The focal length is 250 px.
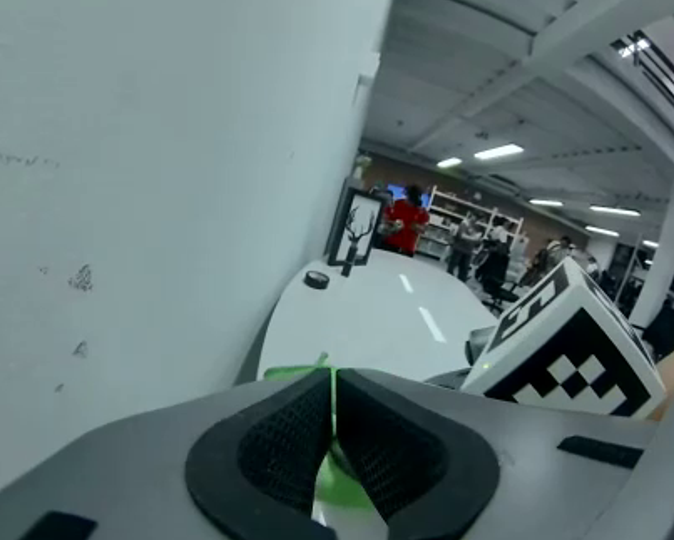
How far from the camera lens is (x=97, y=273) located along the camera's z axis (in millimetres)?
69

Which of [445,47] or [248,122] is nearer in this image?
[248,122]

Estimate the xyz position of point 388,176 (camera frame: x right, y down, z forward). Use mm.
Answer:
(956, -1702, 4381)

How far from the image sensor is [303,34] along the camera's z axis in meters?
0.169

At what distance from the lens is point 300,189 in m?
0.381

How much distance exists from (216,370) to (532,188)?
531.8 cm

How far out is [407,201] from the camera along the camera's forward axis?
2.760 meters

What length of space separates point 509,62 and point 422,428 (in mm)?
2994

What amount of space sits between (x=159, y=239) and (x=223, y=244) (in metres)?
0.071

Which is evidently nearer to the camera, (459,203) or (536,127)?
(536,127)

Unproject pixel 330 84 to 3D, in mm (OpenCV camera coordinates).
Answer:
(-9, -291, 337)

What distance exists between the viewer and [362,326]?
0.397 m

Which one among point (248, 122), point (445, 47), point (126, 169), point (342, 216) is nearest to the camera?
point (126, 169)

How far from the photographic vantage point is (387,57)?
7.449 ft

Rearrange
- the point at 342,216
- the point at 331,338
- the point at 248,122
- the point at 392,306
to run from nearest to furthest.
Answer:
the point at 248,122, the point at 331,338, the point at 392,306, the point at 342,216

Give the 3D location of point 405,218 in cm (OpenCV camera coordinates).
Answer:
(77.9, -58.1, 277.6)

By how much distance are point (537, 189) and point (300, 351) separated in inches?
206.88

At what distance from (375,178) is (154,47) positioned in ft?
15.570

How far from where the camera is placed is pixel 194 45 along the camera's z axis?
72mm

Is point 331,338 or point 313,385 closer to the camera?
point 313,385

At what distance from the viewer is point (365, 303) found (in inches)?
19.14

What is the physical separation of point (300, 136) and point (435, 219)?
177.59 inches

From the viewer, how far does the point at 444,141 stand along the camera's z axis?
382.0 cm
